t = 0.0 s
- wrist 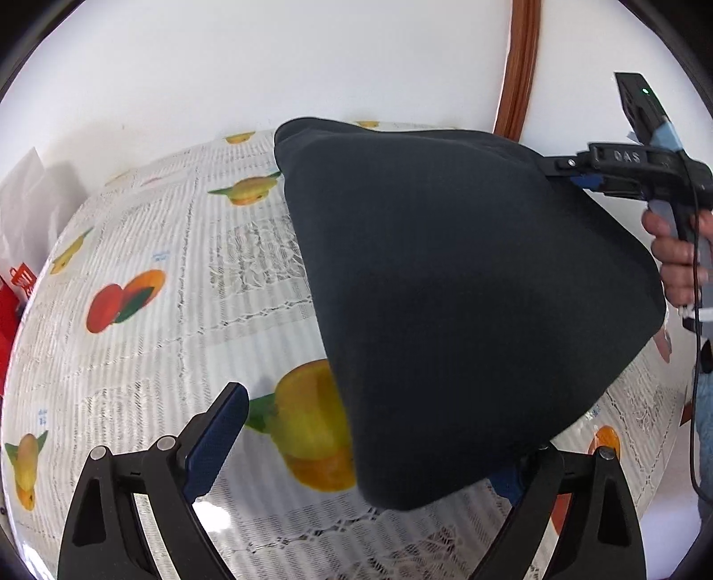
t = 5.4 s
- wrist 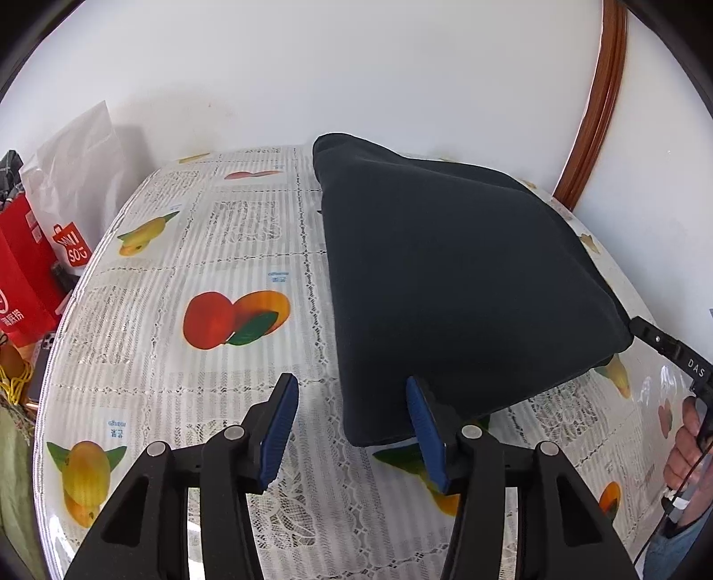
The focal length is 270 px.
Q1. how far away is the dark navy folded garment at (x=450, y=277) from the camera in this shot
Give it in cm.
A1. 14.8 centimeters

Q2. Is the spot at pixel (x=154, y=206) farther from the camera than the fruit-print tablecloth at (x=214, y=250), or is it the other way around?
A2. the spot at pixel (x=154, y=206)

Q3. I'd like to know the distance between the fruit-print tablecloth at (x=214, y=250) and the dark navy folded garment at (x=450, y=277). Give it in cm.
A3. 19.6 centimeters

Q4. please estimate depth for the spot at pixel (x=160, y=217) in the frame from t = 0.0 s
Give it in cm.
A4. 21.7 centimeters

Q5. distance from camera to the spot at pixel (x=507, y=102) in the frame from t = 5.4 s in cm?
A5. 37.3 centimeters

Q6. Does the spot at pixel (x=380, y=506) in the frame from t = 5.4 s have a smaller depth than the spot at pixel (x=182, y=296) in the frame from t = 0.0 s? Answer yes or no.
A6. yes

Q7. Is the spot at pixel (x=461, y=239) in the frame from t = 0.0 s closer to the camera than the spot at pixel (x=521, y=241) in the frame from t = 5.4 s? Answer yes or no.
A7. yes

